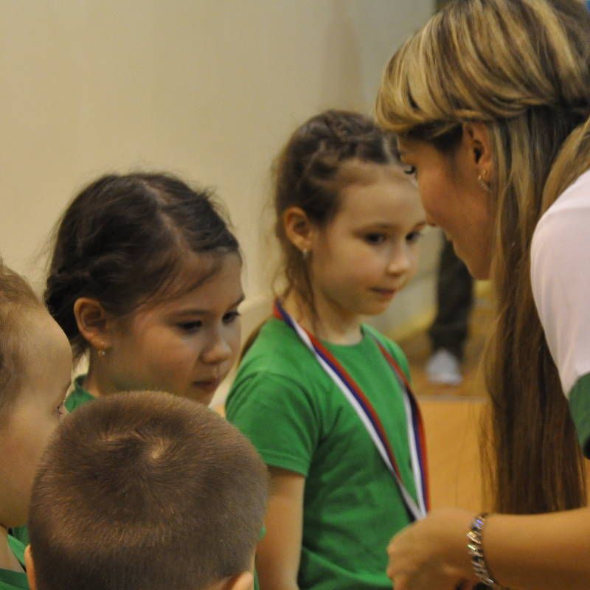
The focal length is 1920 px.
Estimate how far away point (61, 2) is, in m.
3.100
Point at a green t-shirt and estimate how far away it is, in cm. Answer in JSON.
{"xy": [333, 481], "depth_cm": 220.7}
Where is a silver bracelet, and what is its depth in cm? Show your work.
Pixel: (479, 551)
Opposite edges: (475, 519), (487, 584)
Span in pixels = √((487 − 475)² + (584 − 519)²) = 66 px
Actual span ≈ 5.6 cm
Distance = focal length × actual span ÷ span in pixels = 1920 × 5.6 ÷ 66 = 162.9 cm
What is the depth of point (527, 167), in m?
1.677
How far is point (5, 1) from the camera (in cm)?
292.5
